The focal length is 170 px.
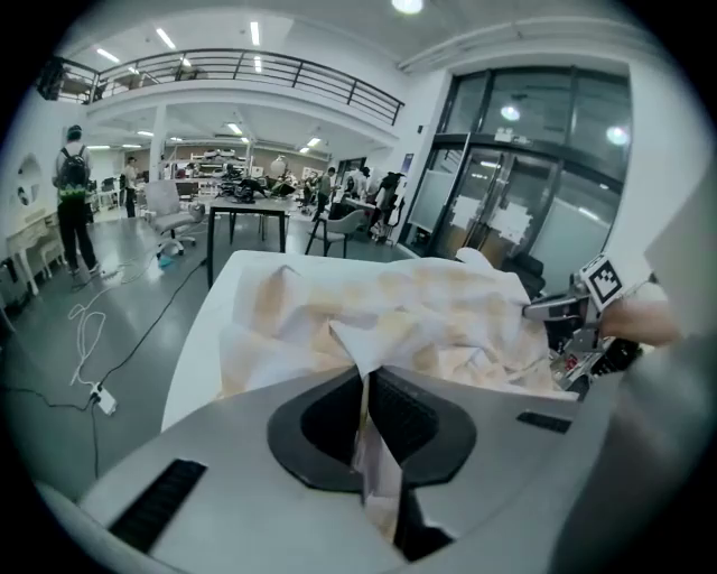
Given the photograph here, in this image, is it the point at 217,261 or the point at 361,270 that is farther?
the point at 217,261

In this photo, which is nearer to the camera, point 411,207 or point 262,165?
point 411,207

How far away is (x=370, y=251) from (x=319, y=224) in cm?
143.2

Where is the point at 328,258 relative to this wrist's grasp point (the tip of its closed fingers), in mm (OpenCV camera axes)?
(-109, -143, 419)

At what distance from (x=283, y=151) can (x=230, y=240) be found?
4353 millimetres

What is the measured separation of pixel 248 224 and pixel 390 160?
10.773 ft

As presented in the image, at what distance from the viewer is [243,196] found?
0.995 m

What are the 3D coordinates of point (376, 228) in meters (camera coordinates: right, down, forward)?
(0.354, -1.240, 3.455)

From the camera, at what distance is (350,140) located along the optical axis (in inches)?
133.92

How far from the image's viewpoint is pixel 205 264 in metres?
1.381

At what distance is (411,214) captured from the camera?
10.989 feet

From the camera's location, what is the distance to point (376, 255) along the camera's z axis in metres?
2.851

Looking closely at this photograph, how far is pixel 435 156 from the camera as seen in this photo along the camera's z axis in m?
2.683

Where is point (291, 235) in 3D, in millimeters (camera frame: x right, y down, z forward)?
(-1135, -835, 2612)

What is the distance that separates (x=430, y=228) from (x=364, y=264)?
294.5 centimetres

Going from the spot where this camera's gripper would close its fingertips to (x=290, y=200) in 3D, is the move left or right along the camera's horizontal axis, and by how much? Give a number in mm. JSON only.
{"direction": "left", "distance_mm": 674}

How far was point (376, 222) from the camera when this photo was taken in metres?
3.458

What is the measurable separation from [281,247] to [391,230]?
272.3cm

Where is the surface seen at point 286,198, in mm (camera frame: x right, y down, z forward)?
(-712, -840, 1434)

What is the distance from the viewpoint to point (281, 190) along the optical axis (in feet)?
4.647

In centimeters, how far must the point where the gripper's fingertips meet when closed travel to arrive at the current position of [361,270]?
41.5

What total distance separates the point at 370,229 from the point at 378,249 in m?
0.680

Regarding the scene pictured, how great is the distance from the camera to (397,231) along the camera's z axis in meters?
3.492

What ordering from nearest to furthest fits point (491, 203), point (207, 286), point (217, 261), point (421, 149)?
point (207, 286), point (217, 261), point (491, 203), point (421, 149)

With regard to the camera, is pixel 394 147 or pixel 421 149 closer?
pixel 421 149

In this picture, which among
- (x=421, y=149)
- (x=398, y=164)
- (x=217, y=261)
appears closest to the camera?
(x=217, y=261)
